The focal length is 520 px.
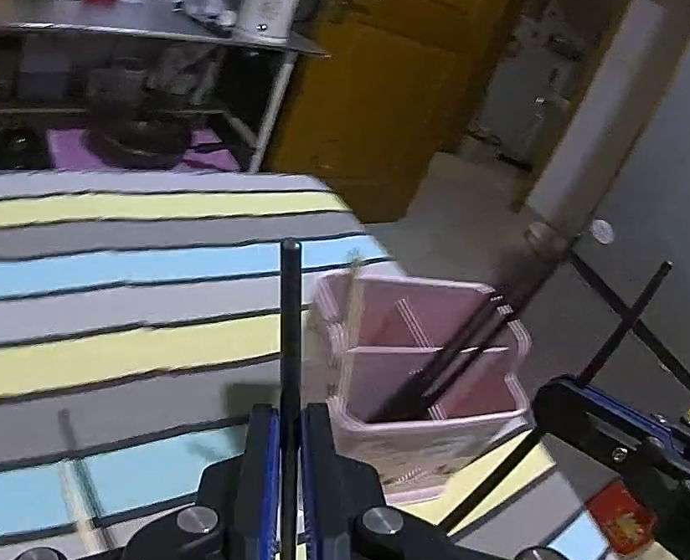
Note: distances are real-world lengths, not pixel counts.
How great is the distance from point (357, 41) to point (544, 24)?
104.42 inches

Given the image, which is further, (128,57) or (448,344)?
(128,57)

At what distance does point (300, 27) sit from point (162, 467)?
4.651 ft

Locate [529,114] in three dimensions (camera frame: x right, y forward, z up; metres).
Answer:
(1.513, 3.829, 1.327)

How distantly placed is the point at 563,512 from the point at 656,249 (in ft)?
2.641

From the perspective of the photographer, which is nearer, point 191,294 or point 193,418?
point 193,418

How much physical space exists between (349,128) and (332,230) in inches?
48.65

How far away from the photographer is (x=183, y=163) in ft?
4.499

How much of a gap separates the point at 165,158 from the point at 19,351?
3.505 ft

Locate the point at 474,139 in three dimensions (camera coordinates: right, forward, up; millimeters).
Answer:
(960, 3595, 1021)

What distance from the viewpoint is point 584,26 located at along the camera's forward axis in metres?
3.228

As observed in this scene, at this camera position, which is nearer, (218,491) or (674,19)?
(218,491)

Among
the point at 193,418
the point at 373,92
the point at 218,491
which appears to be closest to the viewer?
the point at 218,491

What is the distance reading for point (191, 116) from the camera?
4.966 ft

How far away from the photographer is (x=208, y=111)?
5.172ft

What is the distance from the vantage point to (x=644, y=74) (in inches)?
92.34

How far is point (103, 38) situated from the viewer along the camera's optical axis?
1273 millimetres

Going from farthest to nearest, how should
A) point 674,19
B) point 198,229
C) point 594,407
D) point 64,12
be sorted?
point 674,19 > point 64,12 > point 198,229 > point 594,407

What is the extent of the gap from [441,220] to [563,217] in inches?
36.02

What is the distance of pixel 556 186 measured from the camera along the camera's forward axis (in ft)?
9.675

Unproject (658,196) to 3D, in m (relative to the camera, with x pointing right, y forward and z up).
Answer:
(0.696, 0.973, 0.182)

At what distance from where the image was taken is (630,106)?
2.458 meters

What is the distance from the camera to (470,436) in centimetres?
32.7
